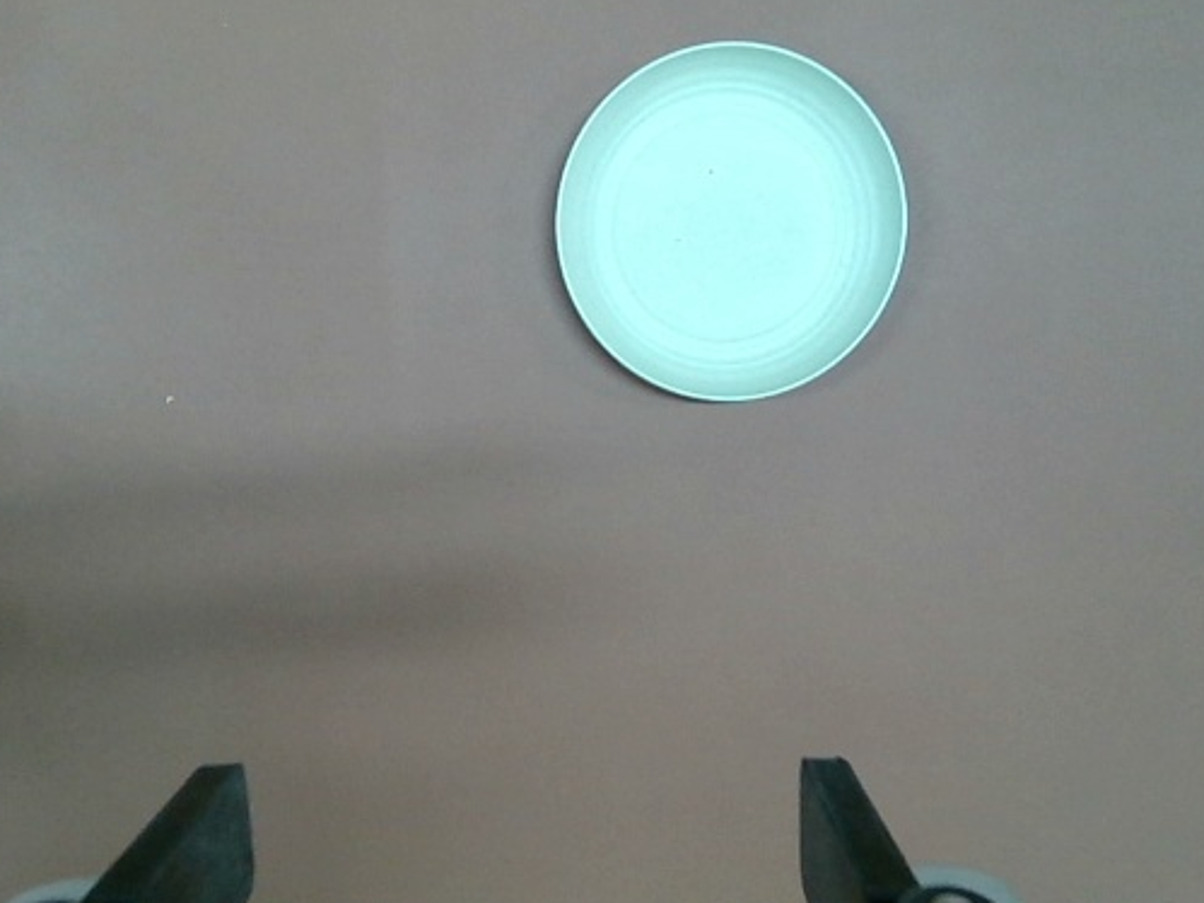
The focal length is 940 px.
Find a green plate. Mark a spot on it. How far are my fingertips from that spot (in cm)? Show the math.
Where the fingertips would meet: pixel (526, 778), depth ≈ 16.4 cm
Green plate: pixel (732, 218), depth ≈ 61.6 cm
Forward = object depth - fingertip depth = 61.6 - 16.4 = 45.2 cm
Right of the fingertips ≈ 10.6 cm
Down from the fingertips ≈ -20.5 cm
Distance = √(forward² + right² + down²) = √(45.2² + 10.6² + (-20.5)²) = 50.8 cm
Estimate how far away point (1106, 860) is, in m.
0.68
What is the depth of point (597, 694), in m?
0.66
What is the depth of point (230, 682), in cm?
65.3
